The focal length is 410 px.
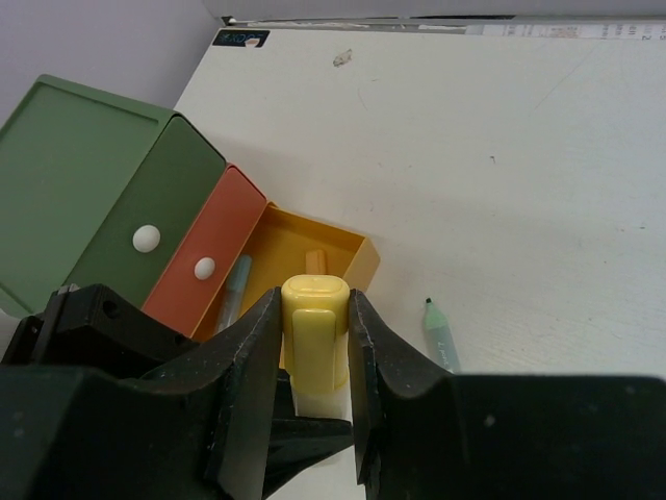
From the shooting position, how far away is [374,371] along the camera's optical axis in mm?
78

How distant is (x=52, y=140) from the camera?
34.7cm

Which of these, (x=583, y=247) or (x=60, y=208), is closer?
(x=60, y=208)

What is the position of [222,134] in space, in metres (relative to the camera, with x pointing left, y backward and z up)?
(0.164, -0.597, 0.178)

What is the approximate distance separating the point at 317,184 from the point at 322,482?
325 mm

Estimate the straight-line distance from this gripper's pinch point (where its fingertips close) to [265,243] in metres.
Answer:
0.353

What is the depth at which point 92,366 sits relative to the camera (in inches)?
5.75

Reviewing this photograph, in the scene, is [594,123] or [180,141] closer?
[180,141]

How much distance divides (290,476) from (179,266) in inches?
8.92

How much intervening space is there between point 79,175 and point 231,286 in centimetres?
19.8

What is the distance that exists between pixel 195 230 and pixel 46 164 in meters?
0.134

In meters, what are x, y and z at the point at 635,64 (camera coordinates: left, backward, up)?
(-0.314, -0.419, 0.199)

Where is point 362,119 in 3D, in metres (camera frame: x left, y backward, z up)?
(-0.037, -0.516, 0.174)

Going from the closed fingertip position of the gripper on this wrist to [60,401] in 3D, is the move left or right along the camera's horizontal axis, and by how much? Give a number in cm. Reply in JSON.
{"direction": "left", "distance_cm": 1.6}

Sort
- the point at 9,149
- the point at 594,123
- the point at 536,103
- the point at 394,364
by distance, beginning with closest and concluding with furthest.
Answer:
1. the point at 394,364
2. the point at 9,149
3. the point at 594,123
4. the point at 536,103

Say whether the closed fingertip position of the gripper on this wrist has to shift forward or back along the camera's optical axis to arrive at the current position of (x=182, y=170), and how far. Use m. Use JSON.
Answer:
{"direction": "forward", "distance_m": 0.172}

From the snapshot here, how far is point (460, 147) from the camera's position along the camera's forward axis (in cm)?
45.5

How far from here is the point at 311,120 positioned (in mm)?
546

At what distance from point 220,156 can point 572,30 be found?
43.0 centimetres

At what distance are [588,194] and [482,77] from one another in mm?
189

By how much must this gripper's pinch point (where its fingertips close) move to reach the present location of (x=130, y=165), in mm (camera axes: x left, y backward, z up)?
(143, -149, 84)

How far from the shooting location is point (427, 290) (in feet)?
1.348

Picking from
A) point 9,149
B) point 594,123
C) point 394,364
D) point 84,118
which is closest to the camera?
point 394,364

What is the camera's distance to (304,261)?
46.7cm

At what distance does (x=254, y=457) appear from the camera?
0.296ft

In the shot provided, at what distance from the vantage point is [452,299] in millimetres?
399

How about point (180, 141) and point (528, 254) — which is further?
point (528, 254)
